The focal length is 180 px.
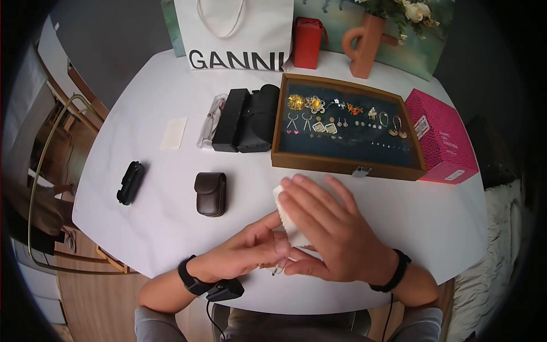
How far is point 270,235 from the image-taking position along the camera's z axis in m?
0.22

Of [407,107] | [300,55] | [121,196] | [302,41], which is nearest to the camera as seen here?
[121,196]

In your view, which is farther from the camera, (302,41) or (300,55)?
(300,55)

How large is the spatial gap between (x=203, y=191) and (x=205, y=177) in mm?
27

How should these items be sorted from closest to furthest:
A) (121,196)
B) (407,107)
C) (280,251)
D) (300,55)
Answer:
(280,251)
(121,196)
(407,107)
(300,55)

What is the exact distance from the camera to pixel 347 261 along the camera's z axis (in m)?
0.16

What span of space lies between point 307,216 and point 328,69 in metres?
0.49

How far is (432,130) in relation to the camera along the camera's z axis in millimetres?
255

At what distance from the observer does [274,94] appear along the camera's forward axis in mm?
380

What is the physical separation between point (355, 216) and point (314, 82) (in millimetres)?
434

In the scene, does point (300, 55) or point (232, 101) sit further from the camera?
point (300, 55)

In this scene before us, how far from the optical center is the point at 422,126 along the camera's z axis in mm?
289

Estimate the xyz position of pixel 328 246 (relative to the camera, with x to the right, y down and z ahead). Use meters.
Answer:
(0.064, 0.084, 0.167)

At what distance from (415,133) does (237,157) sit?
44.2cm

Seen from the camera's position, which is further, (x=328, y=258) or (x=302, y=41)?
(x=302, y=41)

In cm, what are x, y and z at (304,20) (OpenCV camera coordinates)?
(11.2, -46.5, 39.4)

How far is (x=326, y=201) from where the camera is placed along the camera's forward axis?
19.0cm

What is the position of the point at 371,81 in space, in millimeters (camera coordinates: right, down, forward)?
(348, -297, 467)

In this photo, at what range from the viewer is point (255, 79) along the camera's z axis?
0.47 meters

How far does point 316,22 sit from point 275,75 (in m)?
0.24

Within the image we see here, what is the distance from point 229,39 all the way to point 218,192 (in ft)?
1.31

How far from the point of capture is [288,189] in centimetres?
20.6

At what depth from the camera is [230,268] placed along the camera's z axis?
172 mm
